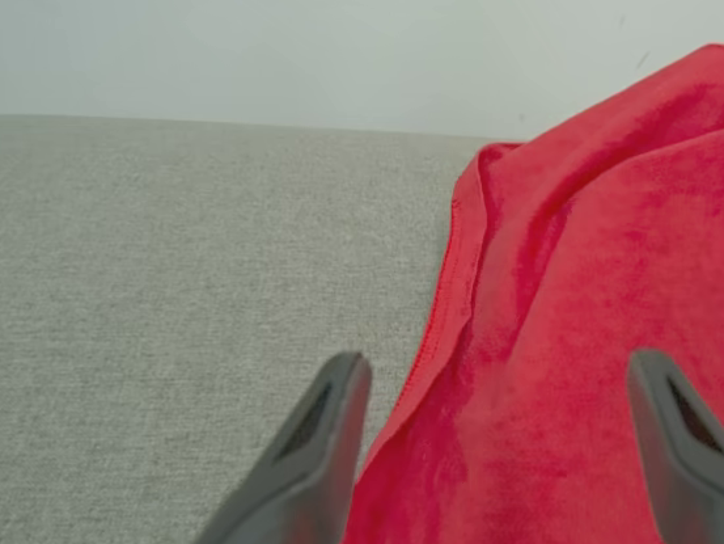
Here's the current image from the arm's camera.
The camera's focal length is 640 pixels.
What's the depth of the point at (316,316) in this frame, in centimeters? 24.2cm
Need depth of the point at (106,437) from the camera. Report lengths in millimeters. 203mm
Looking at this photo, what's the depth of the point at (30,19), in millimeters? 633mm
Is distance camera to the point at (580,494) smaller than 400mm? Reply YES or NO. YES
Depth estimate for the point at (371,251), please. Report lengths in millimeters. 276mm
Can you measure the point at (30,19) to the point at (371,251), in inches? 20.3in
